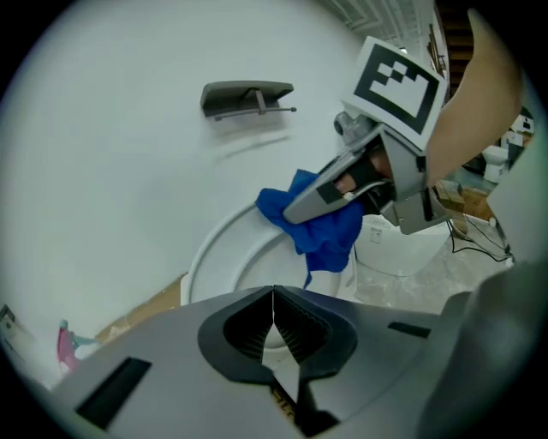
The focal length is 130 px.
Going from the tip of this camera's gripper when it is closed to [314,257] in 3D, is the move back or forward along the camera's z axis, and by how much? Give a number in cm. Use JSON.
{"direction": "forward", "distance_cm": 4.3}

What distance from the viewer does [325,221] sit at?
0.134 m

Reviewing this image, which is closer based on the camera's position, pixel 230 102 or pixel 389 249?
pixel 230 102

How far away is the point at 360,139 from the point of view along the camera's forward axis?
0.077m

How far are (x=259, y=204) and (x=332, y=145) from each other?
0.711 meters

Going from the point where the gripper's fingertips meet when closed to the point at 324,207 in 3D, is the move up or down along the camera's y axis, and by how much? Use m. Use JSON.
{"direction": "up", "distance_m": 0.066}

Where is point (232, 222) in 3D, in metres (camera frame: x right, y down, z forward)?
(-0.049, 0.002, 0.151)

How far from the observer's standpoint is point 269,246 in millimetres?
183

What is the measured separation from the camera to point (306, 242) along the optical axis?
145 mm

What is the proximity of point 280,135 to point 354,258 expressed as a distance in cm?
48.7

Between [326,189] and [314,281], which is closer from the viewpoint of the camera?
[326,189]

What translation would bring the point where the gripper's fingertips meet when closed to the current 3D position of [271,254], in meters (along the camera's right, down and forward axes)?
(-0.012, -0.004, 0.077)

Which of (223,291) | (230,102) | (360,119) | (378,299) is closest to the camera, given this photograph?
(360,119)

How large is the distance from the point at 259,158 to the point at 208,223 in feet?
0.891

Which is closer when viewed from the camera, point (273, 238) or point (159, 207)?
point (273, 238)

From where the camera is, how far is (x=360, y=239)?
2.509 ft

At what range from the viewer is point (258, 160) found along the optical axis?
1.370 feet

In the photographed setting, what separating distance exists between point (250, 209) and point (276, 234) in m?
0.051

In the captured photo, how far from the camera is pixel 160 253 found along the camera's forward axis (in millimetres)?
303

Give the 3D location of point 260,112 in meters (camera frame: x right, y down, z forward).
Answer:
(-0.037, -0.312, 0.310)

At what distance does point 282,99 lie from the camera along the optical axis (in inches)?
16.03

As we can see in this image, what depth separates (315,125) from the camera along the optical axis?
20.82 inches

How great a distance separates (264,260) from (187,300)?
0.116 m

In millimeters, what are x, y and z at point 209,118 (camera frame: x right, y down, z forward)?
(-187, -298, 298)

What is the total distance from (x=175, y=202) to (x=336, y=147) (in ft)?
2.655

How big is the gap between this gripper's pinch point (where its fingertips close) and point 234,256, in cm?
7.4

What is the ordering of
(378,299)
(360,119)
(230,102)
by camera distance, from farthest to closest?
(378,299), (230,102), (360,119)
